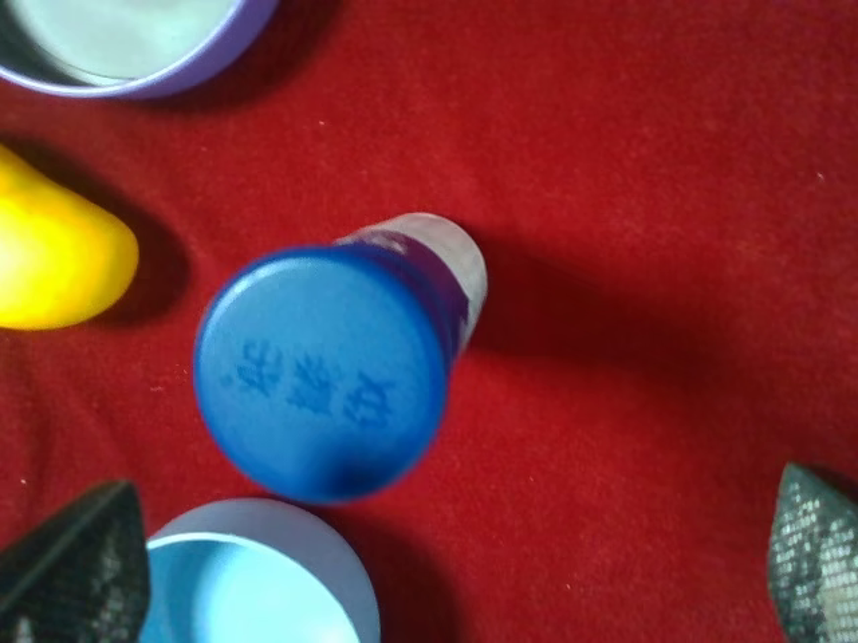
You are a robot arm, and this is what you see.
Give me the side offset to the blue cap, measured from the fingertips. Measure in centimetres. Digits only. Positive means right. -2.4
How far is it, along the gripper's heading, from the fingertips to the blue cap (centimetres)? Digits only. 4.0
Is moving up or moving down in the wrist cam view what aims the gripper at the blue cap? up
